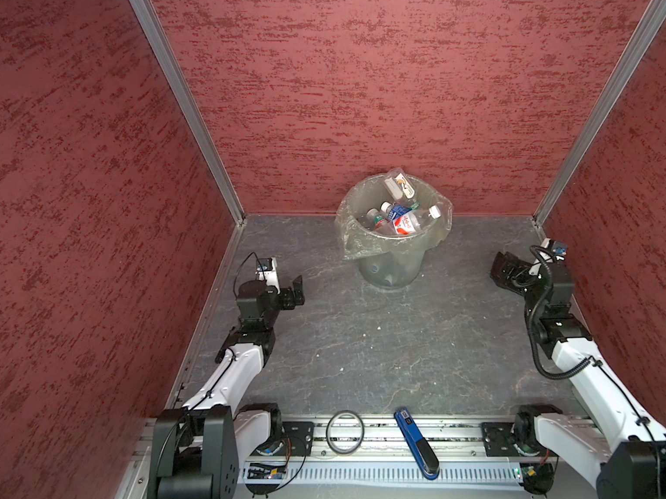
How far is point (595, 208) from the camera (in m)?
0.967
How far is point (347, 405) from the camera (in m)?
0.810
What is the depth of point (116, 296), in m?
0.682
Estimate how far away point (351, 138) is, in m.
0.997
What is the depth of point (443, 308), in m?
0.991
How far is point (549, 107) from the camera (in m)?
0.927
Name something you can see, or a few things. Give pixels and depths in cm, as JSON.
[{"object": "clear plastic bin liner", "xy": [357, 239], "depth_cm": 82.0}, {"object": "grey plastic waste bin", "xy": [390, 262], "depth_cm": 91.6}, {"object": "black rubber ring", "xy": [331, 421], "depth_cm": 77.2}, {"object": "blue black handheld tool", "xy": [425, 453], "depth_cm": 72.5}]
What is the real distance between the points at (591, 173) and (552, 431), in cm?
77.4
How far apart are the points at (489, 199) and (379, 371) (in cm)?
75.4
